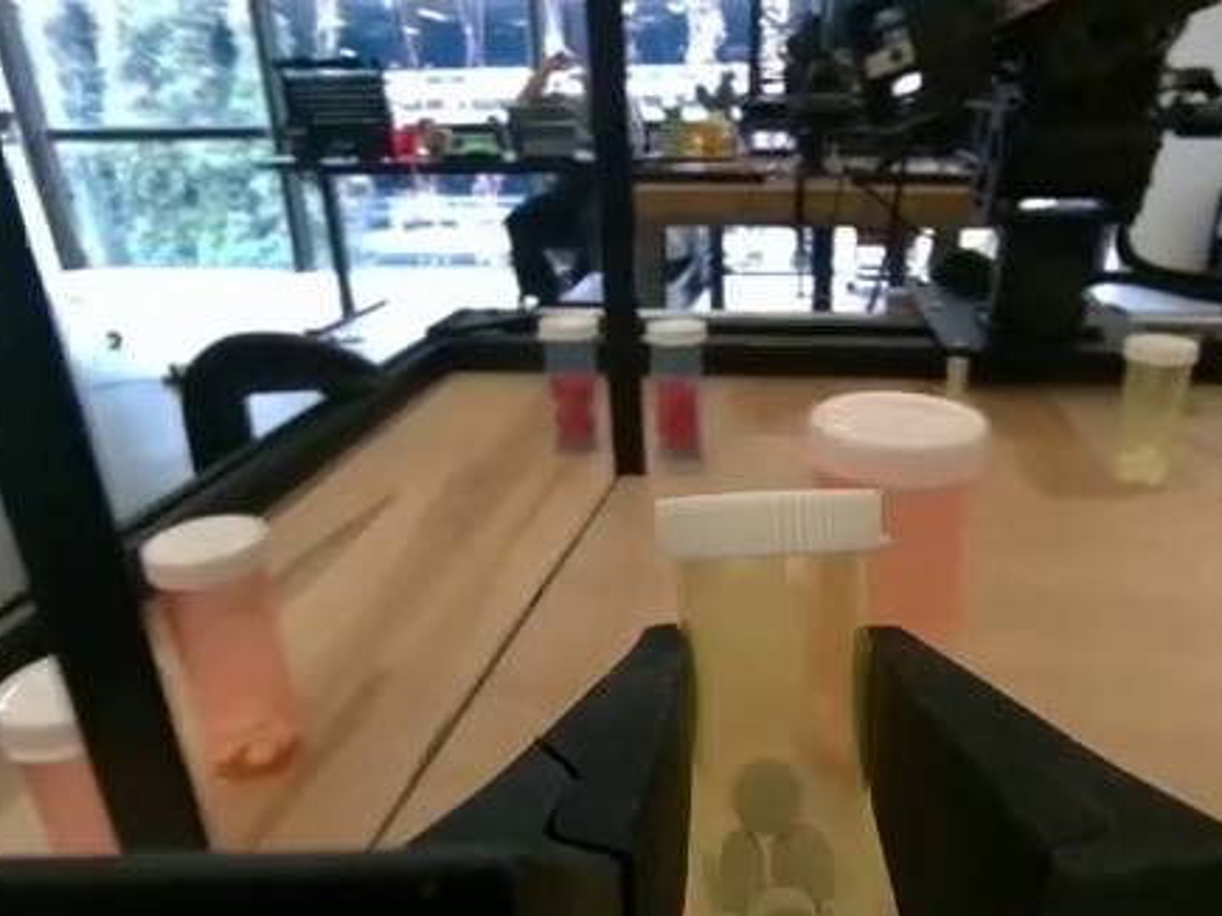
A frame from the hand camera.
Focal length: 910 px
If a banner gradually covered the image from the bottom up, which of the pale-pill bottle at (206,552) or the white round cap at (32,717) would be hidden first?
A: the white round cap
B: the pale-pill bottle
A
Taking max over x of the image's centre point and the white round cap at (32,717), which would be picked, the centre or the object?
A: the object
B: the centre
B
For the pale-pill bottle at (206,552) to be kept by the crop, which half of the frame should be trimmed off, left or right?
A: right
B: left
A
